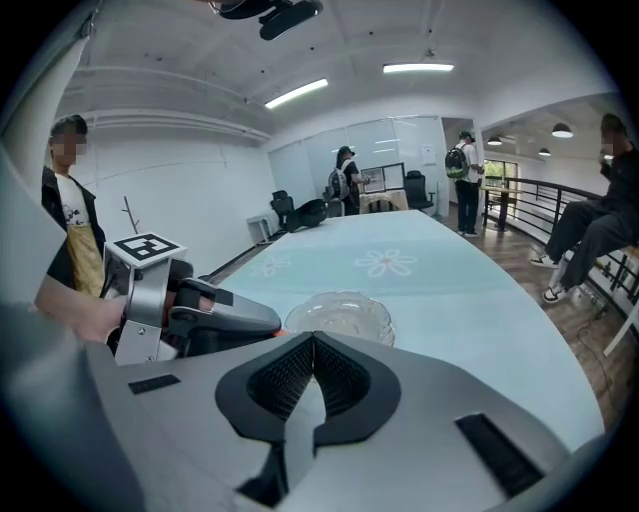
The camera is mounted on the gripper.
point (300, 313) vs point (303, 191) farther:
Point (303, 191).
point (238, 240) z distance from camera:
3.2 metres.
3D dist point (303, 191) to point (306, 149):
1.1 metres.
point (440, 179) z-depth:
2.6 metres.
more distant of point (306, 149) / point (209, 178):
Point (306, 149).
